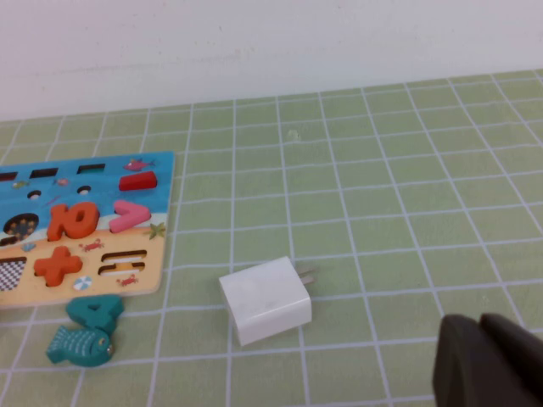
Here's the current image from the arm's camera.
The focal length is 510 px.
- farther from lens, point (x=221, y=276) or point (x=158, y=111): Point (x=158, y=111)
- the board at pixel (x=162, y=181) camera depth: 47.6 centimeters
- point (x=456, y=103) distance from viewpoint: 53.9 centimeters
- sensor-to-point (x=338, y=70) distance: 56.8 centimeters
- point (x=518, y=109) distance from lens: 52.3 centimeters
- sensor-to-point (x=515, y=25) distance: 54.1 centimeters
